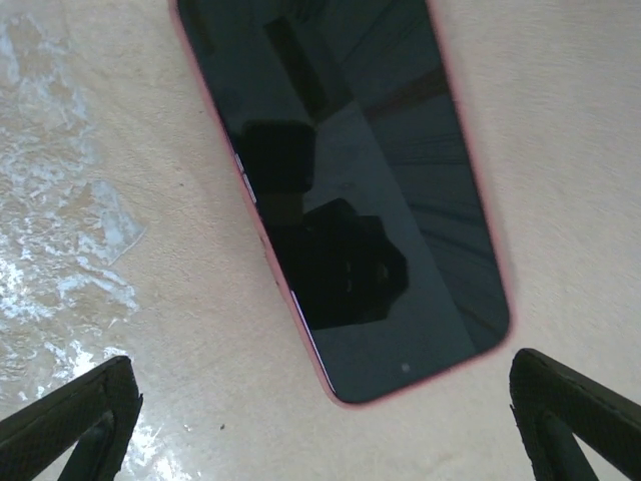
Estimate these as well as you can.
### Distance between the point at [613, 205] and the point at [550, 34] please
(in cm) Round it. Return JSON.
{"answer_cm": 7}

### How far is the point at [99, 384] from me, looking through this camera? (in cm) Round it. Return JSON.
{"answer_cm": 8}

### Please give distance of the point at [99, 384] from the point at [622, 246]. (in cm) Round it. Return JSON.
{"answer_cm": 18}

